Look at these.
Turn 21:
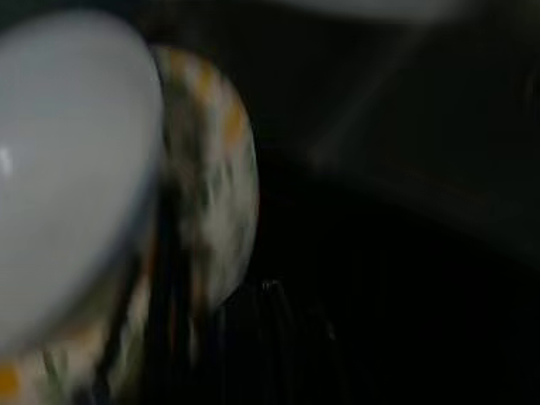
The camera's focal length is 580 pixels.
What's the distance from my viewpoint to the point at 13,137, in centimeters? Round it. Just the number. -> 25
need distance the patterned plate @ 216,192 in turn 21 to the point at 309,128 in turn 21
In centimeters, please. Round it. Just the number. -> 28
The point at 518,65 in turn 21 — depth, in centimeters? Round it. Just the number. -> 51
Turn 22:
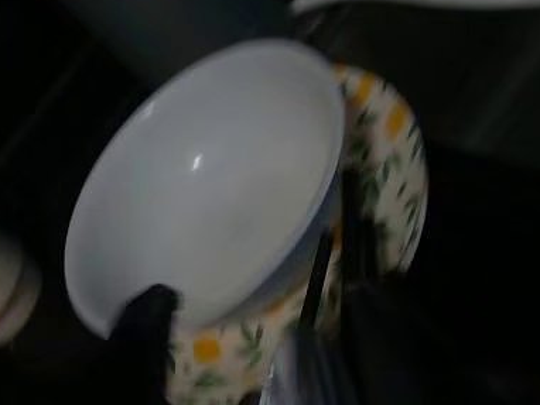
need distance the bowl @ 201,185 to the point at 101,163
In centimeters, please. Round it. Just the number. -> 6
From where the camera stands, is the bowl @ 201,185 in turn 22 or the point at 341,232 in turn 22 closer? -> point at 341,232 in turn 22
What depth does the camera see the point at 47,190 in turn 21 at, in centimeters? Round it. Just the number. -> 25
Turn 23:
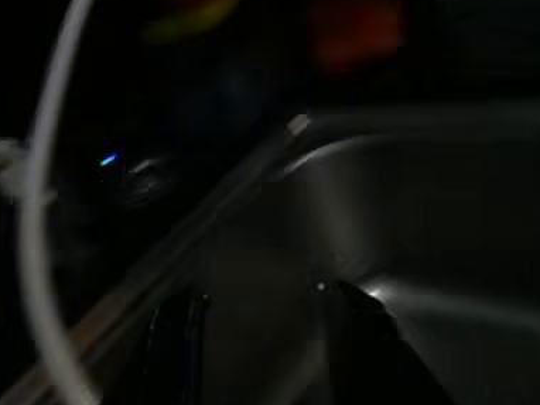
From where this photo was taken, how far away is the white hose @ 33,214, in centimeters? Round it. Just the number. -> 31
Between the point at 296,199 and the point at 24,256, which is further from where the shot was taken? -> point at 296,199
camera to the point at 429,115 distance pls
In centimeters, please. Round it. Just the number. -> 52
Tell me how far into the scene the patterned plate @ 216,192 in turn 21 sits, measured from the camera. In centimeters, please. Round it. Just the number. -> 23
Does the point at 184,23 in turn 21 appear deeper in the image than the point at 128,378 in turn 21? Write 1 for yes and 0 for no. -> 1
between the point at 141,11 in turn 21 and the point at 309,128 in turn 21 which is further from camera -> point at 309,128 in turn 21
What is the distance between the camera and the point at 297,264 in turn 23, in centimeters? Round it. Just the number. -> 58
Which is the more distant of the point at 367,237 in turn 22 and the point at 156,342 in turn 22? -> point at 367,237 in turn 22
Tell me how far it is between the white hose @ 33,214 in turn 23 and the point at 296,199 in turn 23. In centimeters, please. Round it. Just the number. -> 30
